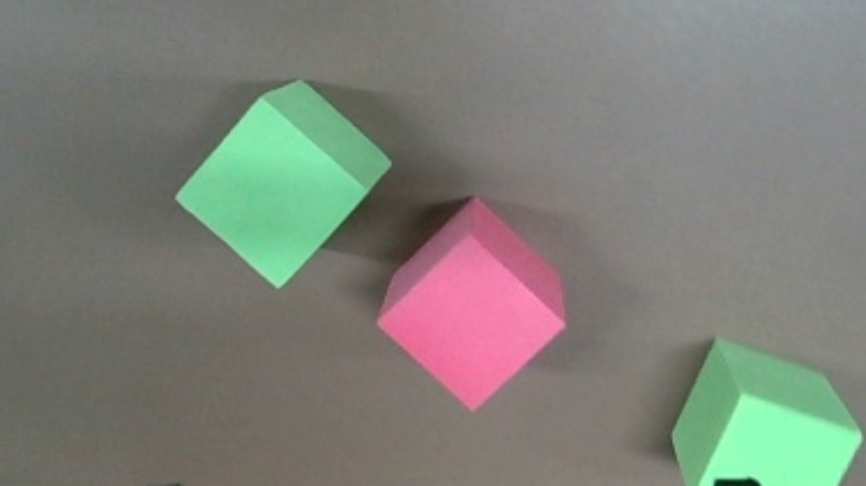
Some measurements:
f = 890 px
Putting the pink block at (473, 305) into the spot the green block at (293, 166) currently occupies means moving it which way in the image, right or left? left
Sweeping a vertical line from the image's left edge toward its right, would it reach the green block at (293, 166) before the pink block at (473, 305)? yes
When handing tools across in bottom-to-top image order, which of the green block at (293, 166) or the pink block at (473, 305) passes over first? the pink block
